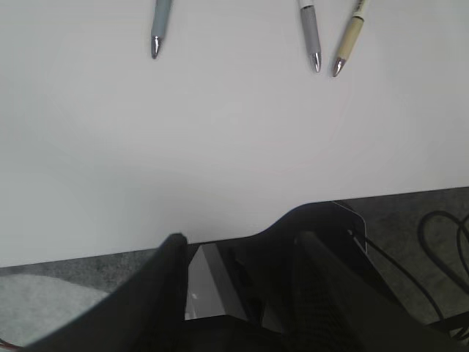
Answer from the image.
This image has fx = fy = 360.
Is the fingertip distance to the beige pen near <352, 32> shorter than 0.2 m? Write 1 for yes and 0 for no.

0

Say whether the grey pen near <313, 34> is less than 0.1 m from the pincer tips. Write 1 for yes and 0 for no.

0

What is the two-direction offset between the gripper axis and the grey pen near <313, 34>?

right 0.064 m / up 0.065 m

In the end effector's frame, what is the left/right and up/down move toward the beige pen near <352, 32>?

right 0.100 m / up 0.066 m

